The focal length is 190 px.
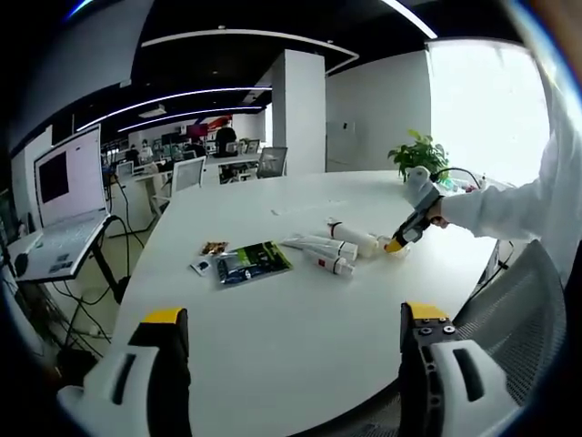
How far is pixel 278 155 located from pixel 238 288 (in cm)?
221.0

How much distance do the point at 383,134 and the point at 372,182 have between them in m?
2.160

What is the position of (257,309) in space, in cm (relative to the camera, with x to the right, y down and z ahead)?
(-6.1, 14.9, 28.9)

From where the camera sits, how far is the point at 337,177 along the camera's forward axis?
4.047ft

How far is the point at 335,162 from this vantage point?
12.687 feet

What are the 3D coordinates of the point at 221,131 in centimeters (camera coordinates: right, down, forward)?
(-168.2, -200.3, 388.3)

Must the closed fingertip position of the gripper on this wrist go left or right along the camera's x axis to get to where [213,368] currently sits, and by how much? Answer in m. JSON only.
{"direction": "left", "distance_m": 0.106}

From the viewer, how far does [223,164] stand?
2.429 metres

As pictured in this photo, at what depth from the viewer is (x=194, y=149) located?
145.41 inches

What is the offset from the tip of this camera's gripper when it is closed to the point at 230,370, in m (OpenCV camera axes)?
(-0.081, 0.148, 0.058)

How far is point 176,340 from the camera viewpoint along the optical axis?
6.2cm

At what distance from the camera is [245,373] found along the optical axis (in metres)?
0.181

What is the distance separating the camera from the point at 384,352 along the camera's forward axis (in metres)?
0.198

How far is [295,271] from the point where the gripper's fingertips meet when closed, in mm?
262

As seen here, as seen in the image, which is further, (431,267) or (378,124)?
(378,124)

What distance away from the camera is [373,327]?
0.244m

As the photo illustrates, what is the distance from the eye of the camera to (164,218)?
653mm

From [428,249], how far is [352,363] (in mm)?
382

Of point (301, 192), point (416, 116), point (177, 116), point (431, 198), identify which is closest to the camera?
point (431, 198)

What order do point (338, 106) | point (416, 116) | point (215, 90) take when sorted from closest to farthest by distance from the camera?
1. point (416, 116)
2. point (338, 106)
3. point (215, 90)

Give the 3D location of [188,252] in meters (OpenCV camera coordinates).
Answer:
(-0.272, 0.087, 0.437)

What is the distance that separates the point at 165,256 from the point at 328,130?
4022 millimetres

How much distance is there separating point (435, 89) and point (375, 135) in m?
1.368

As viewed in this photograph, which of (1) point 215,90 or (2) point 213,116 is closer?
(1) point 215,90

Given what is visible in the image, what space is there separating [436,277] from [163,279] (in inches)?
23.66

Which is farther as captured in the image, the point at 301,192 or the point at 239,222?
the point at 301,192

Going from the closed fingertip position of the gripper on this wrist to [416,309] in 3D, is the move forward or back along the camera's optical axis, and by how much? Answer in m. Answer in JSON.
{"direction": "back", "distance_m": 0.038}
